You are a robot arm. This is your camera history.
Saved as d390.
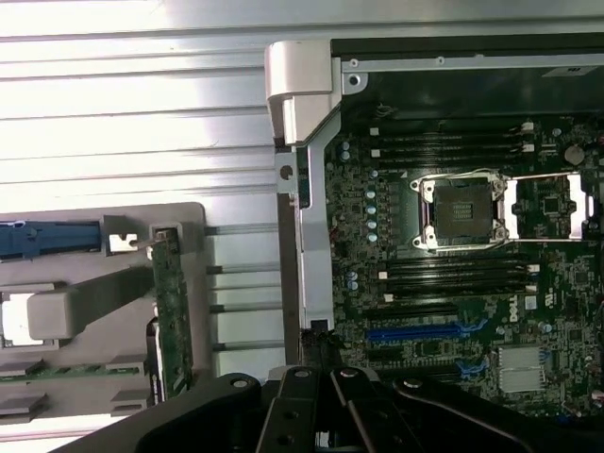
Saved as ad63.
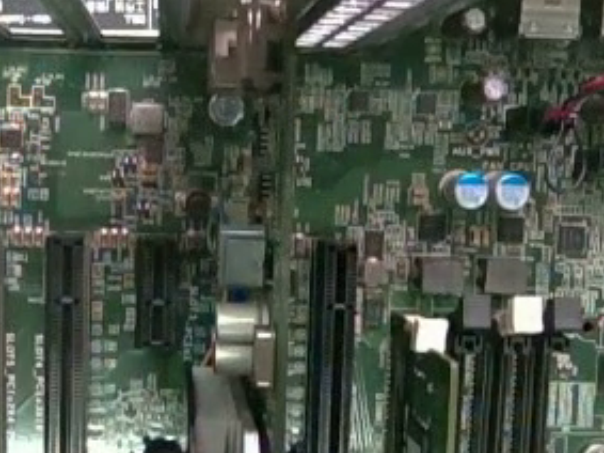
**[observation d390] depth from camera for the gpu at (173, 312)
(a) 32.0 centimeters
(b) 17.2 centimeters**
a

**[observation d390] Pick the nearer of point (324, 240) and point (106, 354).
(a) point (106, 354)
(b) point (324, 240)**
b

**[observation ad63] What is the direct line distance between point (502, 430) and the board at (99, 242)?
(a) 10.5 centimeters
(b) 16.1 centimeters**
a

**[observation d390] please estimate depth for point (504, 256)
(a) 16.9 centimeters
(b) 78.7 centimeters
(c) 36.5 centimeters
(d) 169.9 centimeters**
c

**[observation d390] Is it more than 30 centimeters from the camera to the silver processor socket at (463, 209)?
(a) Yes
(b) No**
a

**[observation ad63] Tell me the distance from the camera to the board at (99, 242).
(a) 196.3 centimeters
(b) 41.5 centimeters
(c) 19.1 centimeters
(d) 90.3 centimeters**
c

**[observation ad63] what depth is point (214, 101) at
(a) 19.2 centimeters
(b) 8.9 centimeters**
a

